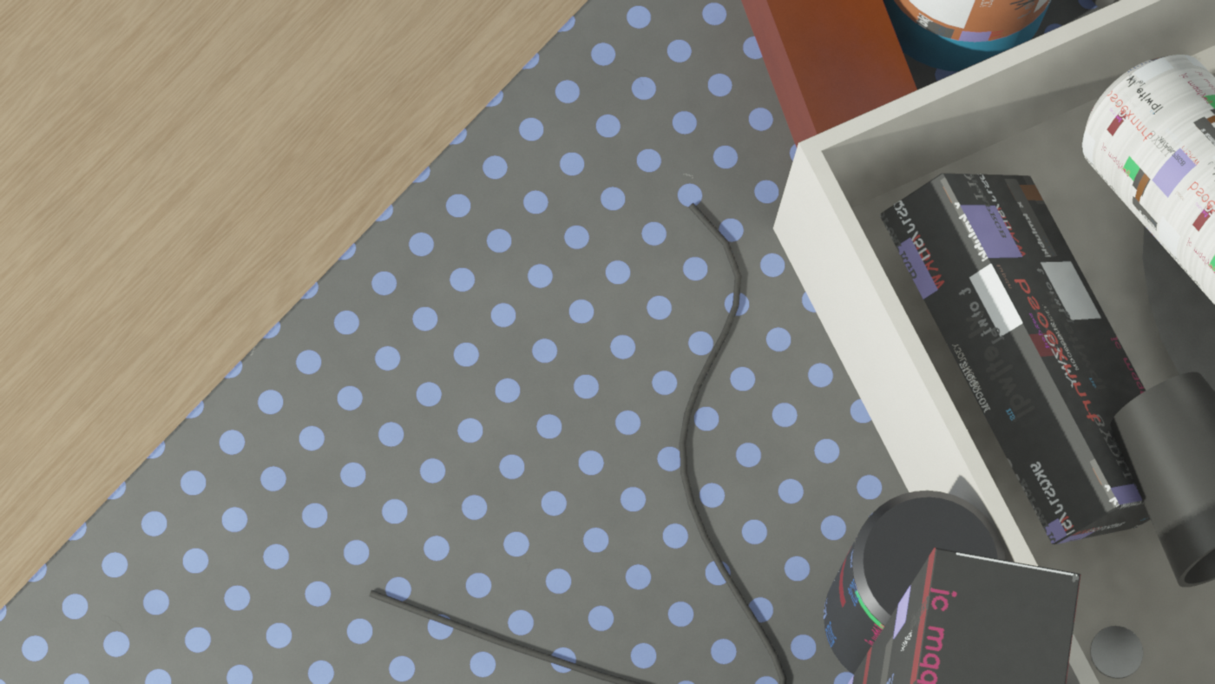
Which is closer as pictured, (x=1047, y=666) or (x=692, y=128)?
(x=1047, y=666)

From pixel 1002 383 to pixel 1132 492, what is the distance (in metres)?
0.075

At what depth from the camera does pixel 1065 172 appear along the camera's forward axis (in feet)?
5.178

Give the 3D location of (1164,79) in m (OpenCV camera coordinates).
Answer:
(0.246, -0.116, 1.450)

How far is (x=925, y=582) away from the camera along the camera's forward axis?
4.017 feet

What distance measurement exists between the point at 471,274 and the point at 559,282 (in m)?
0.042

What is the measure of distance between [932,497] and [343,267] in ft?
1.042

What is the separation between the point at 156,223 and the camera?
249.4cm

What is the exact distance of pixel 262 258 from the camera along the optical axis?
8.171 ft

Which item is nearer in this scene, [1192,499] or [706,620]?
[1192,499]

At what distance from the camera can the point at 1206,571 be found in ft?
4.793

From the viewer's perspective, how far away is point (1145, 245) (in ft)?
5.081

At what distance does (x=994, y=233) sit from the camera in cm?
148.2

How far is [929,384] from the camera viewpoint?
4.670 feet

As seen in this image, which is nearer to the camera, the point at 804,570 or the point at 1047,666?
the point at 1047,666

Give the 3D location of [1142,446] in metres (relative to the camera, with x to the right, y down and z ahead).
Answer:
(0.234, 0.046, 1.440)

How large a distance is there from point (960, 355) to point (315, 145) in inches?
44.31

